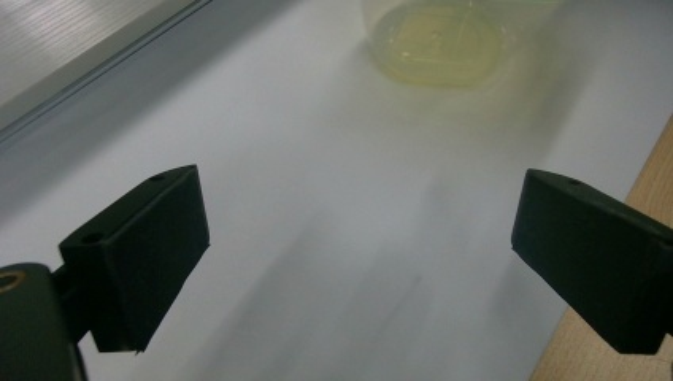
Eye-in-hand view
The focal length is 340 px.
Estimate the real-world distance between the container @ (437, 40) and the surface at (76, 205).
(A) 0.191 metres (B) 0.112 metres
(A)
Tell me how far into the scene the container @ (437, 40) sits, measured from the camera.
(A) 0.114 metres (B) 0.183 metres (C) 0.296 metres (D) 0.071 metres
(B)
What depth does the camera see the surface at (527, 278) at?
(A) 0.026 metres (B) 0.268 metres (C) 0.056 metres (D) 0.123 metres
(D)
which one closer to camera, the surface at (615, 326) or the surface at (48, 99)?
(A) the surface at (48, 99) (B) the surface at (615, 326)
(B)
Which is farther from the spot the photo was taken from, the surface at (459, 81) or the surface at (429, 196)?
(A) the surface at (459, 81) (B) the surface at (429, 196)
(A)
